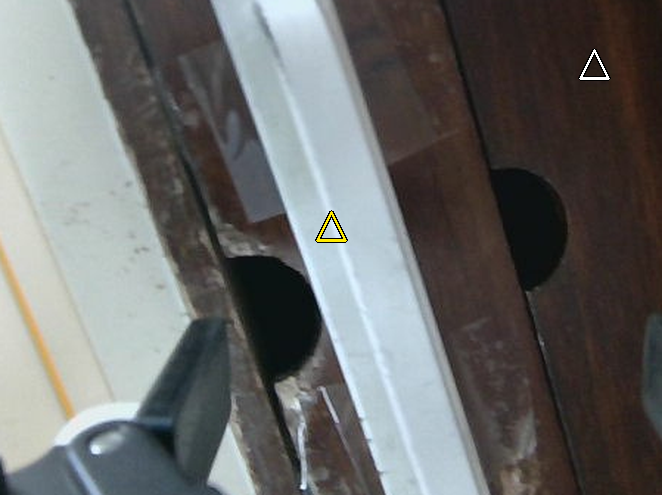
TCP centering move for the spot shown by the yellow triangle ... Left by 25 mm; up by 18 mm.
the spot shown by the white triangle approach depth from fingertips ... 56 mm.
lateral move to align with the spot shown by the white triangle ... Right by 49 mm.
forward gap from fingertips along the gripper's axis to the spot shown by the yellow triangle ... 10 mm.
